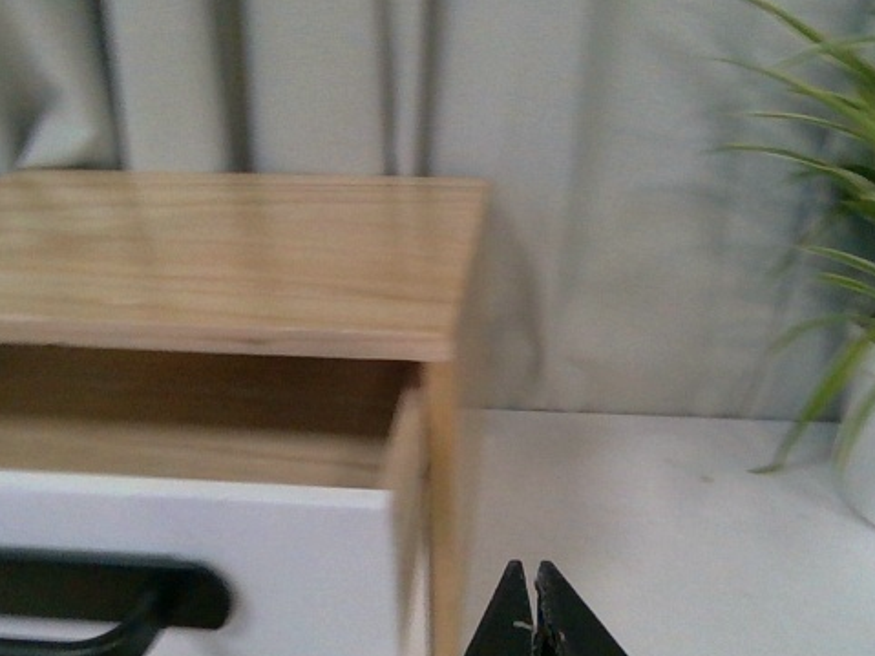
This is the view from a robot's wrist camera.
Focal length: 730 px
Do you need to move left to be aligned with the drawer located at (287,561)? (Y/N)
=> Y
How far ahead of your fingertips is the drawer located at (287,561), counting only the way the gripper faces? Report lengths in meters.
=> 0.094 m along the approach axis.
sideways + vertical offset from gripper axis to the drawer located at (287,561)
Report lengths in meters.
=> Go 0.058 m to the left and 0.081 m down.
